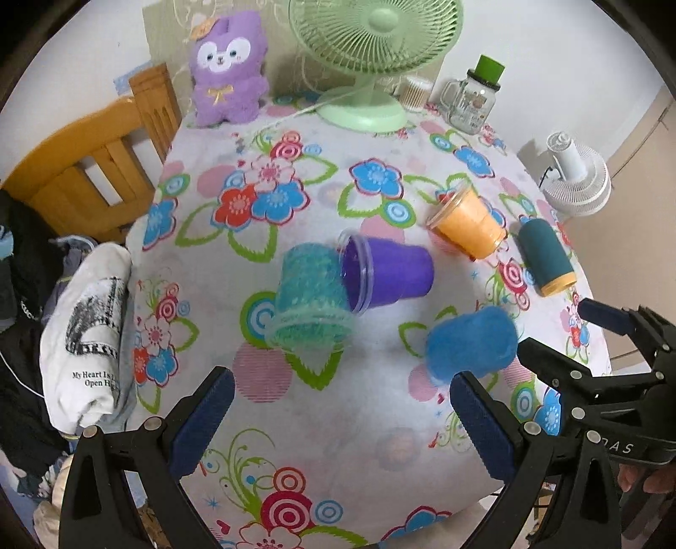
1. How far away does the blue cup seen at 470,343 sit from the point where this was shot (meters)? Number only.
0.183
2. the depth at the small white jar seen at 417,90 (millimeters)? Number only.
384
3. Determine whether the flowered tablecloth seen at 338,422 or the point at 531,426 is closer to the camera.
point at 531,426
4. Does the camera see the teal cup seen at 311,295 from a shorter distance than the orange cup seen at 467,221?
yes
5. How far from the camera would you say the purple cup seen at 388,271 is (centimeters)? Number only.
20.7
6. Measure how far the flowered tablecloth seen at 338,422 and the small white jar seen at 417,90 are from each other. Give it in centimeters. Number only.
57.2
